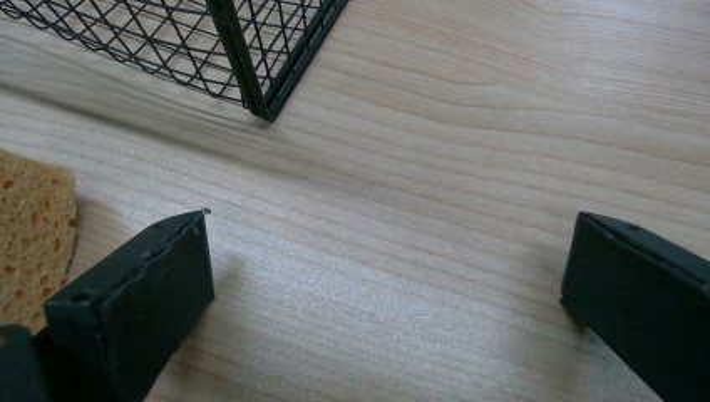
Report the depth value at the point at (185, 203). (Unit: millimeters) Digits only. 108
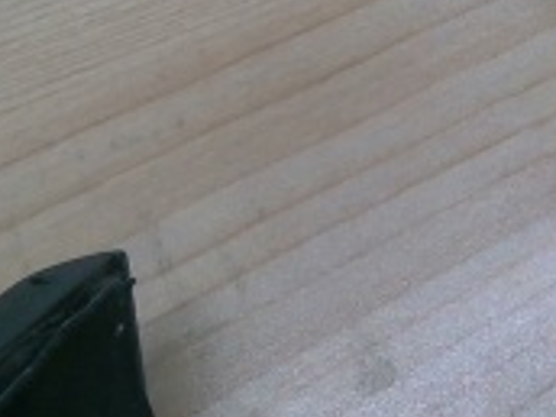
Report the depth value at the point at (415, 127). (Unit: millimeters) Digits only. 117
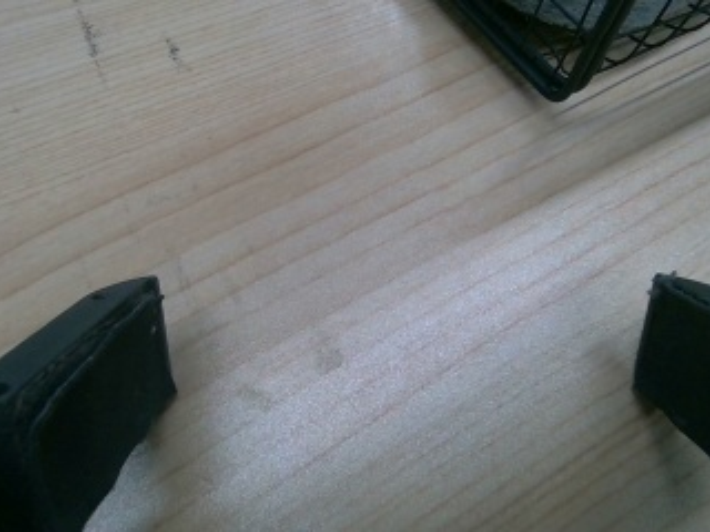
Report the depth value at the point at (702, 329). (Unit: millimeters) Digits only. 74
